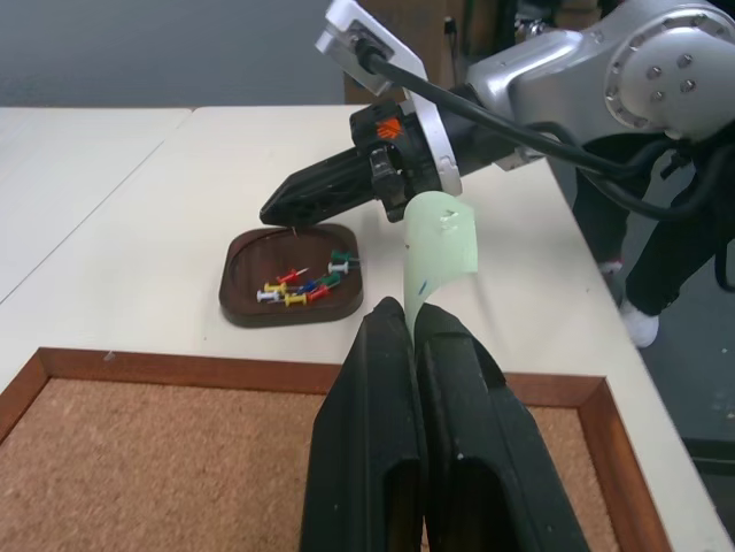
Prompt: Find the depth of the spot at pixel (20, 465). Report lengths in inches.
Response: 7.7 inches

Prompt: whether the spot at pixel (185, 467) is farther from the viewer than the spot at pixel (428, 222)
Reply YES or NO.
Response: YES

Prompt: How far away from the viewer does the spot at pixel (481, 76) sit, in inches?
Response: 9.3 inches

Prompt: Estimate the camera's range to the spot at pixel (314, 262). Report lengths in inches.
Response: 11.6 inches

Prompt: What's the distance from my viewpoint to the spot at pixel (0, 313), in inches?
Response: 11.6 inches

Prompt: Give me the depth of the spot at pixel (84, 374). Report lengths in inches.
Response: 9.1 inches

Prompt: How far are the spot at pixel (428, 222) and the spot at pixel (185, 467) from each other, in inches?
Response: 6.2 inches

